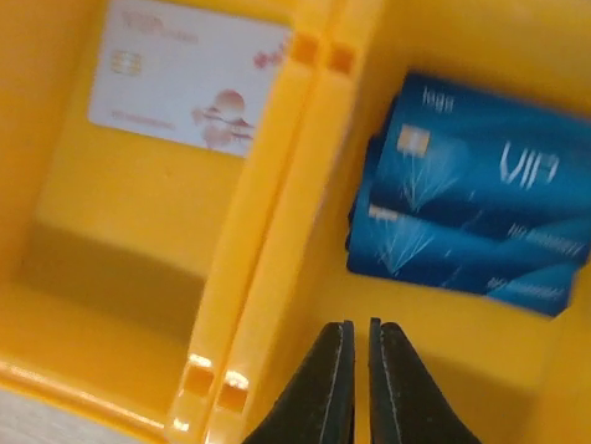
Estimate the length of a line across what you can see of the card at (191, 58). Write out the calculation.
Real size ≈ 5.3 cm
Edges: (174, 141), (201, 11)
Size in pixels = √((201 − 174)² + (141 − 11)²) = 133 px
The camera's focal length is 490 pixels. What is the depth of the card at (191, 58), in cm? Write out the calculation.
Distance from the camera = focal length × real size / size in pixels = 490 × 5.3 / 133 = 19.5 cm
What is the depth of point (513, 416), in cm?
19.1
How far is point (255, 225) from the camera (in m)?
0.120
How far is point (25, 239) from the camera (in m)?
0.202
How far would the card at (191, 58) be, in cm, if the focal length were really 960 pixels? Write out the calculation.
Distance from the camera = focal length × real size / size in pixels = 960 × 5.3 / 133 = 38.3 cm
